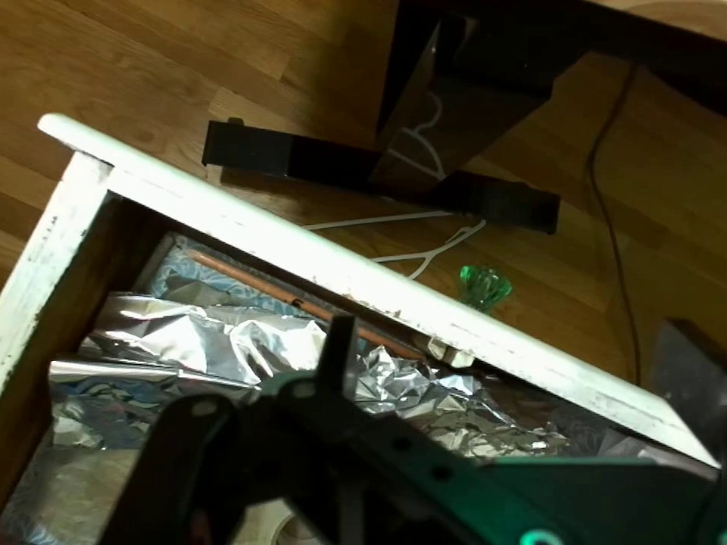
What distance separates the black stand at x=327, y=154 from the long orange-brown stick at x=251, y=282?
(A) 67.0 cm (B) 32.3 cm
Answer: A
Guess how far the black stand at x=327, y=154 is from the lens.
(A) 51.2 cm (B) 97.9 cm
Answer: B
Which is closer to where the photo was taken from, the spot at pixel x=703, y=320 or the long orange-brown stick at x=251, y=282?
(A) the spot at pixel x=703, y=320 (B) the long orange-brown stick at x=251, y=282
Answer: B
